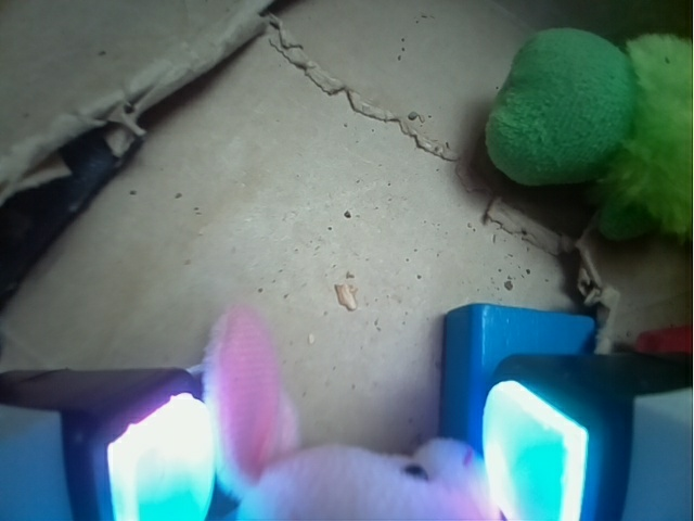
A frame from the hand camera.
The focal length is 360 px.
The depth of the spot at <111, 286> is 7.5 cm.
distance from the spot at <281, 70> to the spot at <111, 286> is roughly 6.7 cm
From where the picture was taken, the spot at <281, 70> is about 9.2 cm away.
The spot at <153, 80> appears at a camera distance of 7.3 cm.
